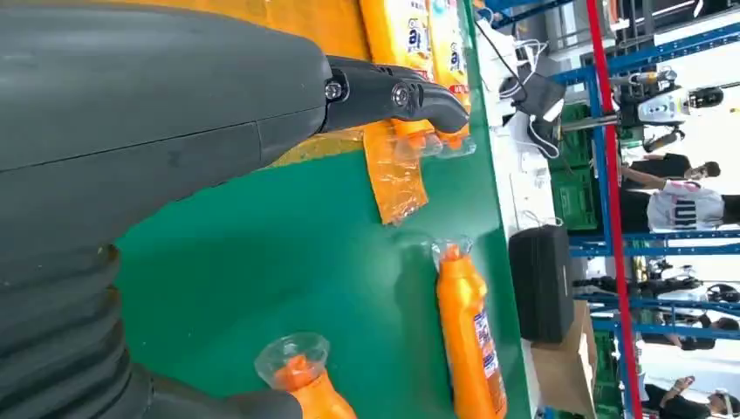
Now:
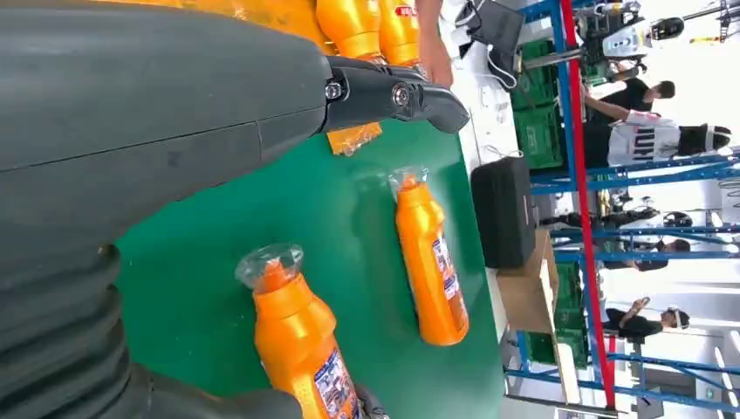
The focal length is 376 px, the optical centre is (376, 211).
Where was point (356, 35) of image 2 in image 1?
hidden
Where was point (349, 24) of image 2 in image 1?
hidden
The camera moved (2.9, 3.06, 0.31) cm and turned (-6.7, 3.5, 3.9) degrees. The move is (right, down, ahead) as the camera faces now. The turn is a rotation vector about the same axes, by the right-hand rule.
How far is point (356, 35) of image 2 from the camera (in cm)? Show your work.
Match in image 1: hidden, so can't triangulate
Depth ~ 44.5 cm
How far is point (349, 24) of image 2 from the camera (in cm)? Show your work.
Match in image 1: hidden, so can't triangulate
Depth ~ 43.7 cm
